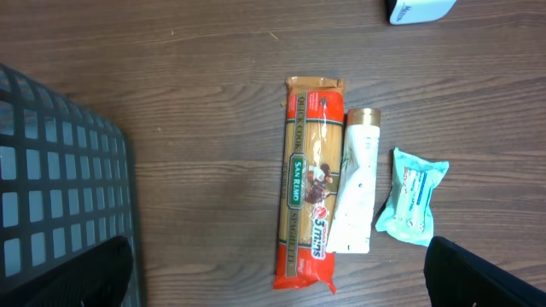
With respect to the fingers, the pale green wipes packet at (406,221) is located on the right.
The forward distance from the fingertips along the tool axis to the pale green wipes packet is 242 mm.
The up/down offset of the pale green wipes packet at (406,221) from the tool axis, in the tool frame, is 188 mm down.
